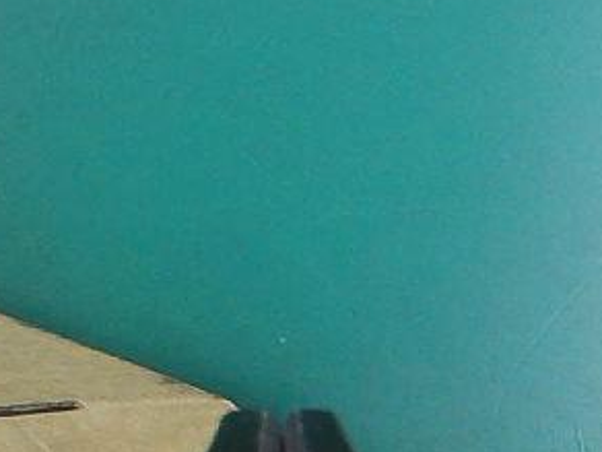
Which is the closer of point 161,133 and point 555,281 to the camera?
point 555,281

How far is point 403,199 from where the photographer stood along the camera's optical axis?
0.334 meters

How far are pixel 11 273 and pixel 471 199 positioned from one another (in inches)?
7.91

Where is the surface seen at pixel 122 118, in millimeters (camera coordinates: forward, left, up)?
(404, 71, 43)

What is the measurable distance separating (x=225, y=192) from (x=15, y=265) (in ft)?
0.348

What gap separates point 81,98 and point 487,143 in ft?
0.586

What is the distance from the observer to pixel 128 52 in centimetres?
40.8

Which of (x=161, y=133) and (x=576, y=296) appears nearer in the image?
(x=576, y=296)

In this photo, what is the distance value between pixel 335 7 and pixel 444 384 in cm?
13.8

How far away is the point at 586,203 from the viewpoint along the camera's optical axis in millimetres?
303

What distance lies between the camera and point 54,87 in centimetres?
42.6

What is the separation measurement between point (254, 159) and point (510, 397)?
12.5cm

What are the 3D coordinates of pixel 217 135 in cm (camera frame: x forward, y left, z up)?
(37.8, 3.1, 3.4)

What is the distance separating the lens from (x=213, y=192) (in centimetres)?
37.4

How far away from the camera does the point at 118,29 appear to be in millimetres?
413

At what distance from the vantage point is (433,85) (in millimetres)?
335

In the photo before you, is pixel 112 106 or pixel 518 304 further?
pixel 112 106

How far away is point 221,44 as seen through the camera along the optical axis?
0.384 meters

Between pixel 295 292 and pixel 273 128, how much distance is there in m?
0.061

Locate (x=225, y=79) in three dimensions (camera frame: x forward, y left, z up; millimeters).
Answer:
(381, 28, 55)

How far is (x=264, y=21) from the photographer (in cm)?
37.6
